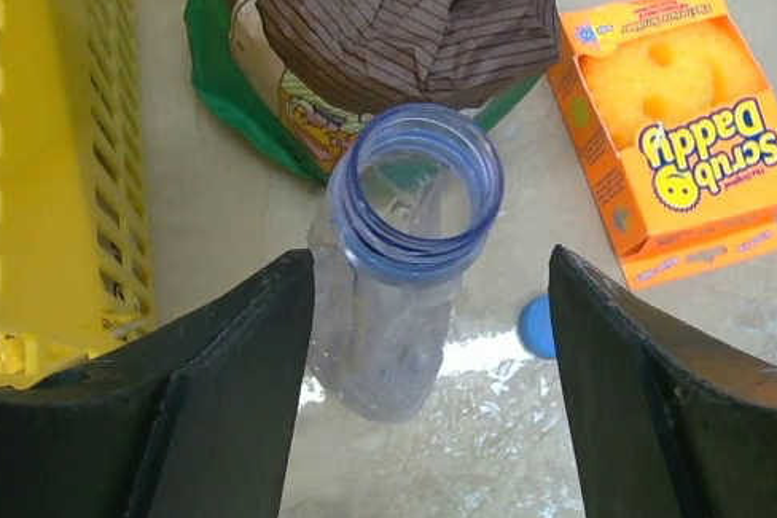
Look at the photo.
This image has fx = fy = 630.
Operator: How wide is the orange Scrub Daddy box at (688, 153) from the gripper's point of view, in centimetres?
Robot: ~11.1 centimetres
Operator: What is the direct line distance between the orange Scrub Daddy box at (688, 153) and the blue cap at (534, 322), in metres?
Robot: ~0.119 metres
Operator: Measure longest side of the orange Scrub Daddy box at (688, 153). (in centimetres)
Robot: ~15.7 centimetres
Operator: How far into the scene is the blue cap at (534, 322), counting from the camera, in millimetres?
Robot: ~315 millimetres
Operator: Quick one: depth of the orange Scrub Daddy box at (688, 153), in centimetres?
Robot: ~32.5 centimetres
